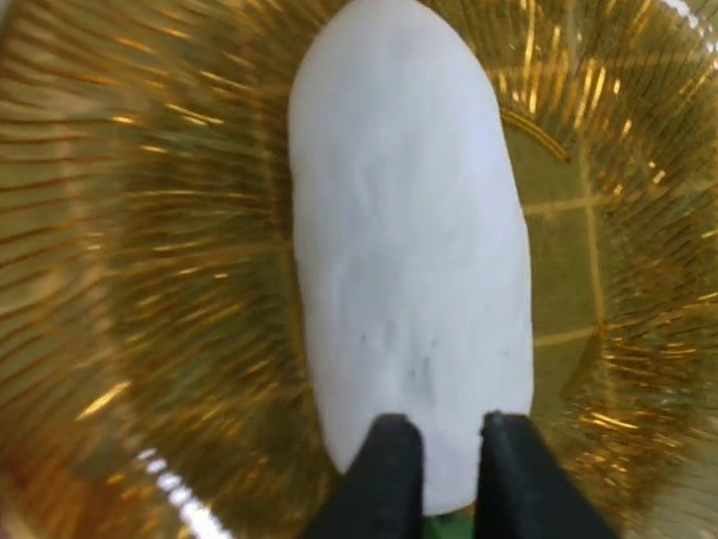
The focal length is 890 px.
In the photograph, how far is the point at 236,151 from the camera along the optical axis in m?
0.234

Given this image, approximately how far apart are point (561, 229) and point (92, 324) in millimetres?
136

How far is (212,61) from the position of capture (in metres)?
0.219

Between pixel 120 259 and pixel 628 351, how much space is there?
15.7cm

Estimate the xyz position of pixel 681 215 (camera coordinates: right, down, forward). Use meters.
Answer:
(0.104, -0.017, 0.280)

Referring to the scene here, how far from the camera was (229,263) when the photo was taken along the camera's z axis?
0.784ft

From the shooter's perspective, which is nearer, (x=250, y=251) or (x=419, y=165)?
(x=419, y=165)

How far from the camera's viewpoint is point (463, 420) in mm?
210

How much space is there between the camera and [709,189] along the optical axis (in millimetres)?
280

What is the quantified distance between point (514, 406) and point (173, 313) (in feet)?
0.295

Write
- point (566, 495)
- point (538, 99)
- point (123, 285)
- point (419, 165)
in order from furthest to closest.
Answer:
point (538, 99) > point (123, 285) > point (419, 165) > point (566, 495)

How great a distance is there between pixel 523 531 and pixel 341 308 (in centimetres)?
12.1

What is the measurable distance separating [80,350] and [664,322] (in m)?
0.176

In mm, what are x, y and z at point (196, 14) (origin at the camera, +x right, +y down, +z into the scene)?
(-37, -58, 209)

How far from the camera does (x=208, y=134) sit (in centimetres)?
22.9

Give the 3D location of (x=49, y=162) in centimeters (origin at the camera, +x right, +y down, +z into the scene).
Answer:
(-6.8, -2.3, 20.4)

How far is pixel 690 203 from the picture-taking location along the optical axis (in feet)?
0.918

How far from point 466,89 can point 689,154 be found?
10.6 cm

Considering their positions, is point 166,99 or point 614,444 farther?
point 614,444

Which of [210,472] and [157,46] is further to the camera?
[210,472]

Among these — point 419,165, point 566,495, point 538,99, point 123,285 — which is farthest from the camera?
point 538,99

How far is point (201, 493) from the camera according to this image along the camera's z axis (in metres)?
0.237

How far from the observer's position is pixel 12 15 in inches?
7.57
